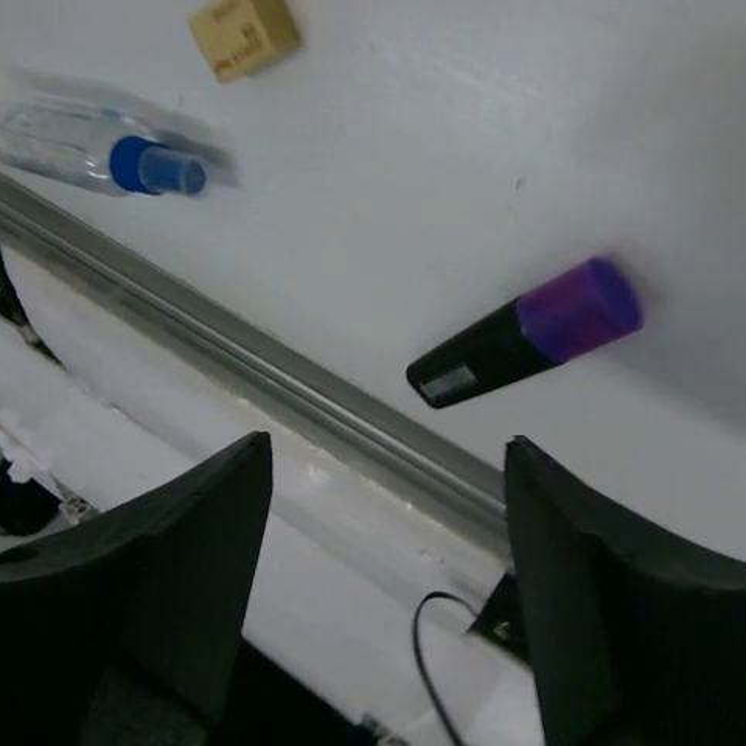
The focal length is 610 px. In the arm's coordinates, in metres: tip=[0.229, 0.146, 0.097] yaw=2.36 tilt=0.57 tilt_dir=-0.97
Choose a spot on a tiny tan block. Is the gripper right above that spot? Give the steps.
Tiny tan block: pixel (243, 34)
Spot straight below the gripper: (533, 274)
Gap right in the image ≈ -0.103 m
Gap up in the image ≈ 0.061 m
Image right, in the arm's axes = (cos(yaw), sin(yaw)) = (cos(2.36), sin(2.36)) = (-0.710, 0.704)
Image up, in the arm's axes = (-sin(yaw), cos(yaw)) = (-0.704, -0.710)
Move = gap right × image right + gap up × image up = -0.103 × (-0.710, 0.704) + 0.061 × (-0.704, -0.710) = (0.030, -0.116) m
Target = tip + move = (0.229, 0.146) + (0.030, -0.116) = (0.259, 0.030) m
Distance to move = √(0.030² + (-0.116)²) = 0.120 m
Lined up (within 0.02 m)? 0.120 ≥ 0.02, so no
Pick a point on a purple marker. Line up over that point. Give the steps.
Purple marker: pixel (585, 310)
Spot straight below the gripper: (533, 274)
Gap right in the image ≈ 0.022 m
Gap up in the image ≈ 0.005 m (as if seen from straight overhead; perspective puts the point's pixel below the landing spot)
Image right, in the arm's axes = (cos(yaw), sin(yaw)) = (cos(2.36), sin(2.36)) = (-0.710, 0.704)
Image up, in the arm's axes = (-sin(yaw), cos(yaw)) = (-0.704, -0.710)
Move = gap right × image right + gap up × image up = 0.022 × (-0.710, 0.704) + 0.005 × (-0.704, -0.710) = (-0.019, 0.012) m
Target = tip + move = (0.229, 0.146) + (-0.019, 0.012) = (0.210, 0.158) m
Distance to move = √((-0.019)² + 0.012²) = 0.022 m
Lined up before moving (within 0.02 m)? 0.022 ≥ 0.02, so no
